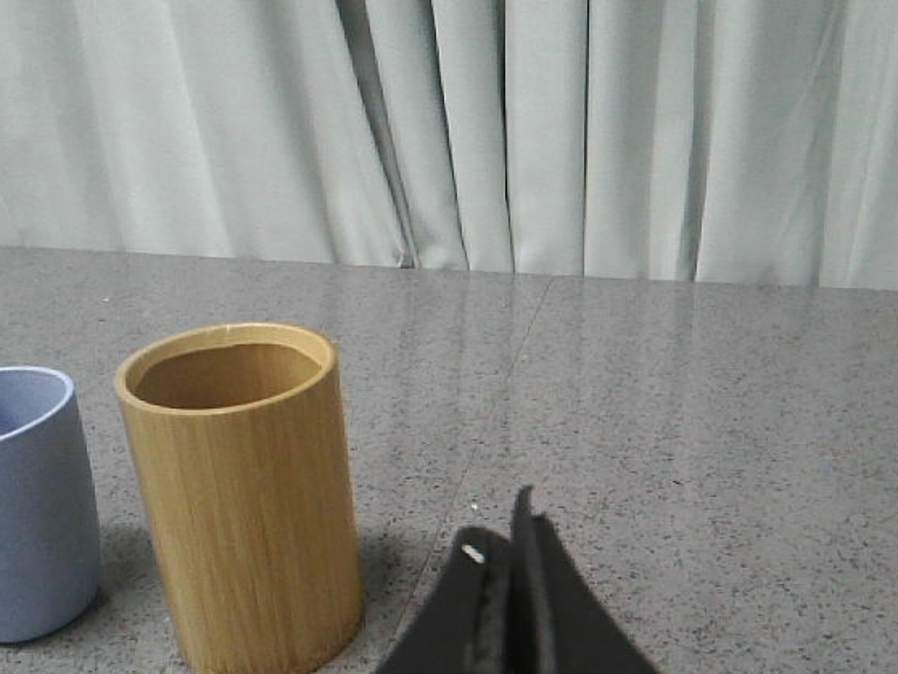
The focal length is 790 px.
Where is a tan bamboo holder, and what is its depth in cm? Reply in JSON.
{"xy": [201, 427], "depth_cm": 27.7}
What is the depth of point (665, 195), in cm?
75.8
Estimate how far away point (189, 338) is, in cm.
33.6
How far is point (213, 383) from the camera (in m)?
0.346
